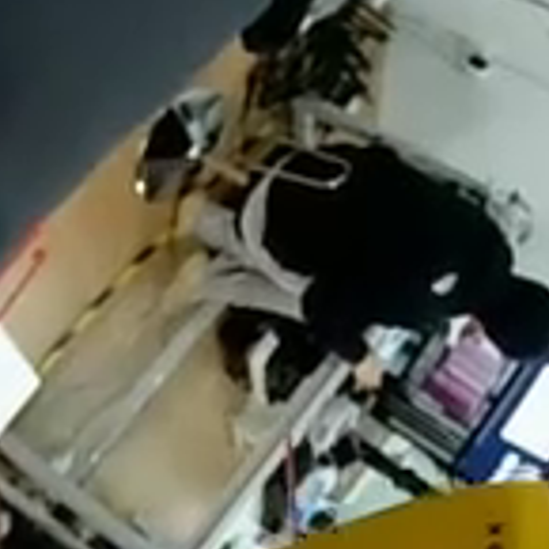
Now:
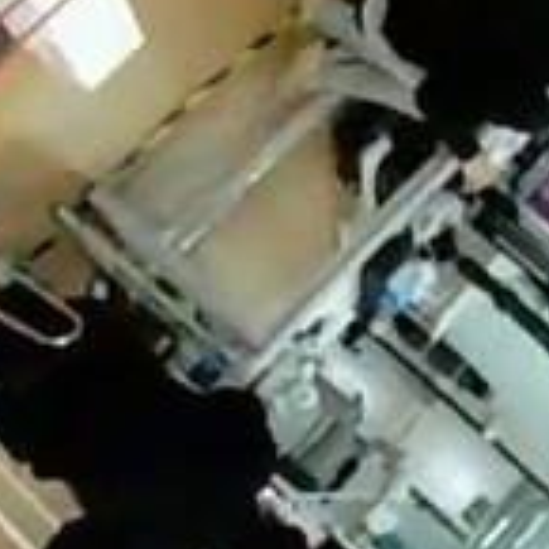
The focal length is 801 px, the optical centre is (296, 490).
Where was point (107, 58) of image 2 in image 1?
[5, 409]
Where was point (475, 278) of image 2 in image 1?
[373, 462]
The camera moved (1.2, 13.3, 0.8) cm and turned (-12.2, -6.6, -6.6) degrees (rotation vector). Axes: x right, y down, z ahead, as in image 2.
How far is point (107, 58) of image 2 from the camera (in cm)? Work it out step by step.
In image 1: (5, 409)
Lens distortion: too large to triangulate
Depth ≈ 53.1 cm
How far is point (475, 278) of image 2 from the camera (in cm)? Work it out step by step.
In image 1: (373, 462)
Lens distortion: too large to triangulate
Depth ≈ 341.6 cm
